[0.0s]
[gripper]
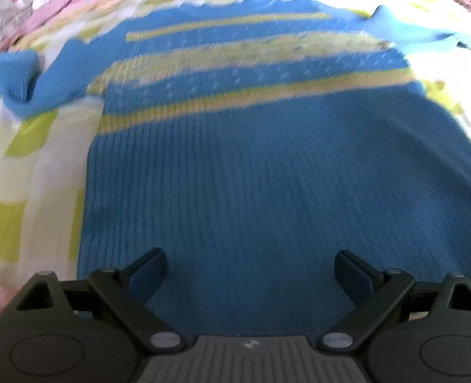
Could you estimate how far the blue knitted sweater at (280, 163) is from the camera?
19.8 cm
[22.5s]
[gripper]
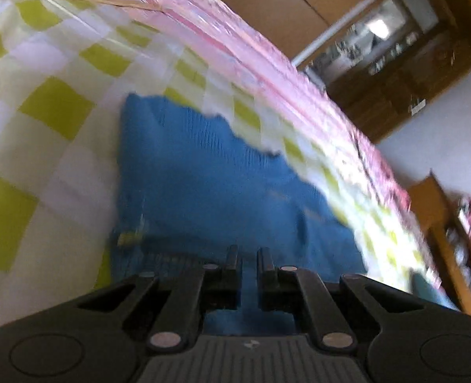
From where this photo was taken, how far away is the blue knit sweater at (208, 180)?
26.8 cm
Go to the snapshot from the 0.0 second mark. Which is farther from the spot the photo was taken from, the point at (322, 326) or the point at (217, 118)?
The point at (217, 118)
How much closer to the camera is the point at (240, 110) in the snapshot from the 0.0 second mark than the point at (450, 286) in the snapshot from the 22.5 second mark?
97.7 cm
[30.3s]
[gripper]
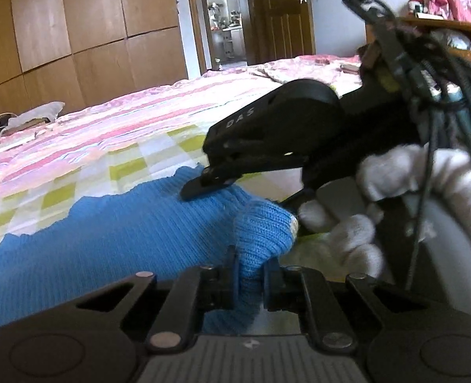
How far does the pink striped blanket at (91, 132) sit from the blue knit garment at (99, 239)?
55.0 cm
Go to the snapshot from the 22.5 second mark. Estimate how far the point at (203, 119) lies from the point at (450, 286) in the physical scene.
160.2 cm
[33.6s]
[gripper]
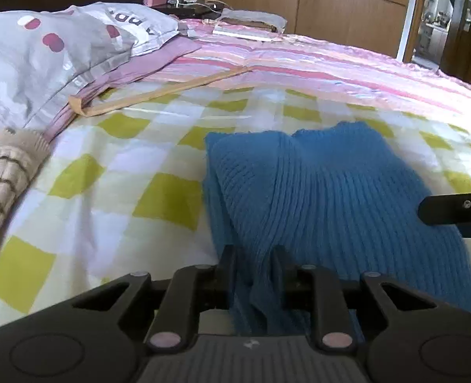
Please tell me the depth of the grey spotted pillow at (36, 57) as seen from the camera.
29.8 cm
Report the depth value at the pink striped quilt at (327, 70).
66.6 cm
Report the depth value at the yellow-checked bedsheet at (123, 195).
24.1 cm
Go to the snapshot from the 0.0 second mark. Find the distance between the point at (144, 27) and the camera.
32.3 cm
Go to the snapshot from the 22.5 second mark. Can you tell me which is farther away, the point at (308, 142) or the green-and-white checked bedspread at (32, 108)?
The point at (308, 142)
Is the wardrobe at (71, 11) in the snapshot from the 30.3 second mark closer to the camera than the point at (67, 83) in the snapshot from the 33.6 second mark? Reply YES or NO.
NO
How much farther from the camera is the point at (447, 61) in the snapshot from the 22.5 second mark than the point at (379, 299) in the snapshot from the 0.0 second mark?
201.3 cm
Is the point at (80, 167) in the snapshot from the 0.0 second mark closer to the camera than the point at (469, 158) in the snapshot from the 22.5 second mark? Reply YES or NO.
YES
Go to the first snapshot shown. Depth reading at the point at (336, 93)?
24.3 cm
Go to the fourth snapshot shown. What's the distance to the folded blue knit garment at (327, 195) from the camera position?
19.2 cm
